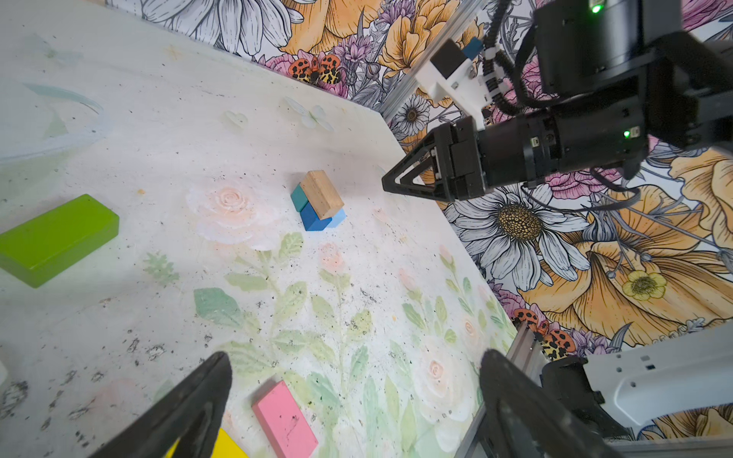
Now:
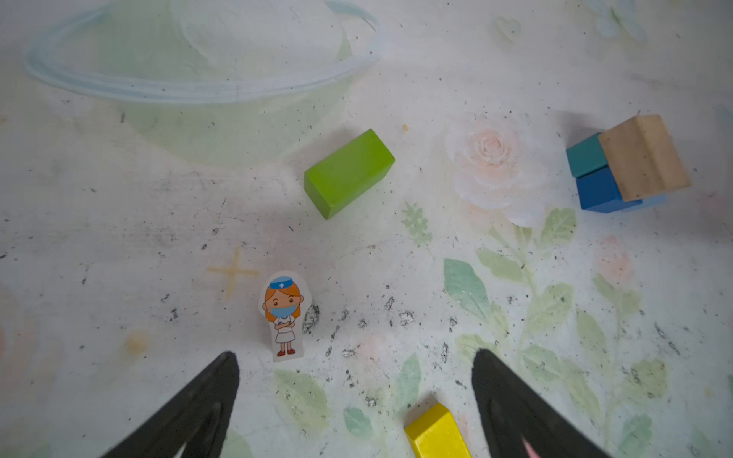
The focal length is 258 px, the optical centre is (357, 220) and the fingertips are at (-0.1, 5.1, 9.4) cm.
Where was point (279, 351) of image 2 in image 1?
out of view
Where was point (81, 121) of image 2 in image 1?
out of view
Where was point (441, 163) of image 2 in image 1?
[183, 216]
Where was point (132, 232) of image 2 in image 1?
out of view
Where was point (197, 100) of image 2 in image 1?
out of view
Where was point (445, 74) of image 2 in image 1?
[182, 149]
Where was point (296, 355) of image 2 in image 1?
out of view
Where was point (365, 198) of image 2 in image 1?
[93, 257]
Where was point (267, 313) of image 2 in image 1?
out of view
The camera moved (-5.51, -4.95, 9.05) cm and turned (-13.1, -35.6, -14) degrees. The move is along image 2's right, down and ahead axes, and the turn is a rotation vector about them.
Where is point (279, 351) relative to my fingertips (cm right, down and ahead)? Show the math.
Match in image 1: out of view, so can't triangulate
Estimated depth ~ 15.4 cm
Right of the camera ~ -4.7 cm
Down from the camera ~ 7.3 cm
From the fingertips = (right, down, depth) - fingertips = (-4.7, 7.3, 15.4) - (-0.1, 5.1, 9.4) = (-4.6, 2.2, 6.0) cm
Would the fingertips close on that exact spot? no
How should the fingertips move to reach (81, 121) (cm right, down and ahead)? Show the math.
Match in image 1: out of view, so can't triangulate
Estimated depth ~ 17.8 cm
Right of the camera ~ -19.1 cm
Down from the camera ~ -6.4 cm
From the fingertips = (right, down, depth) - fingertips = (-19.1, -6.4, 17.8) - (-0.1, 5.1, 9.4) = (-19.0, -11.5, 8.4) cm
Would the fingertips close on that exact spot? no
